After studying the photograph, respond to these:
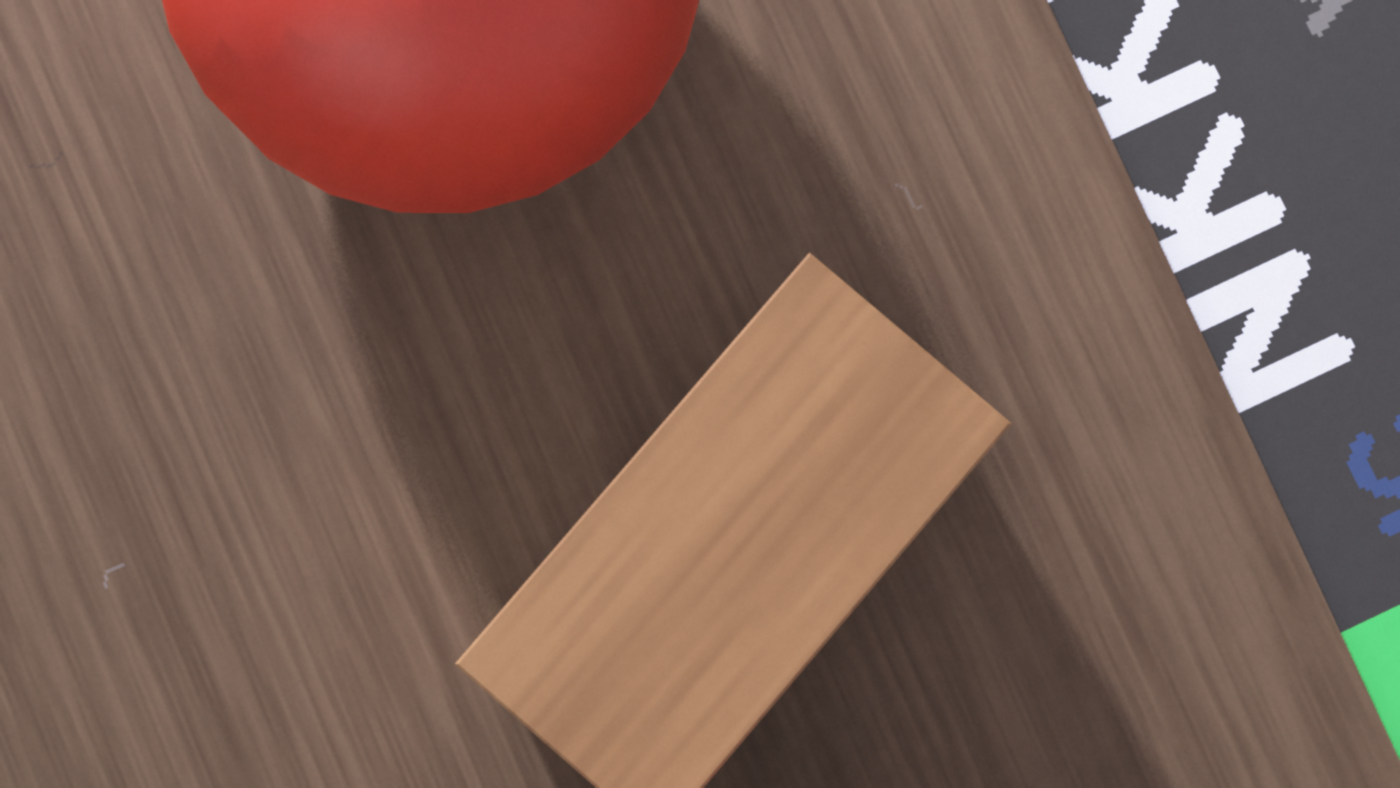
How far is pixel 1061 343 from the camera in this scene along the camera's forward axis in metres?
0.294

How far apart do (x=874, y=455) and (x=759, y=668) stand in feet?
0.089

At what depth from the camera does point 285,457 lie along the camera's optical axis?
11.51 inches

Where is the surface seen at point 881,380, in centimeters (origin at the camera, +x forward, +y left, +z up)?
(24.8, -2.1, 0.2)

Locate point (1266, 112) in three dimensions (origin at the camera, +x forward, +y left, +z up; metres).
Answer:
(0.300, -0.077, 0.038)

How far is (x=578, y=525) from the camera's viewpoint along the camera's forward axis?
0.809 ft

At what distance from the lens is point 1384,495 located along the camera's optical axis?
0.295m

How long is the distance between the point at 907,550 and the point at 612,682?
0.060m

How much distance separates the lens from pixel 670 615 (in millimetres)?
246

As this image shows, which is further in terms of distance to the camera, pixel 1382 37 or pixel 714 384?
pixel 1382 37

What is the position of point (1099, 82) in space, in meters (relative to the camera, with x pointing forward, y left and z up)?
(0.300, -0.055, 0.043)

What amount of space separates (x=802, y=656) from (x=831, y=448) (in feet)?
0.077

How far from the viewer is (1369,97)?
11.81 inches

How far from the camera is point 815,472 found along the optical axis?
0.247 m

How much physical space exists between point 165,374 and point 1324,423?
155mm

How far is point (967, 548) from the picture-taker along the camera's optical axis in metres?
0.291

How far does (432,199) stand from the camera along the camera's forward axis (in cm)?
26.0

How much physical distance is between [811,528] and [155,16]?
0.120 meters

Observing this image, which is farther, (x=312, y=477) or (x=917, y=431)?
(x=312, y=477)

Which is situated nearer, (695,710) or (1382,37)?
(695,710)

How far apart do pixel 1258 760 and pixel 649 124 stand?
0.383 ft
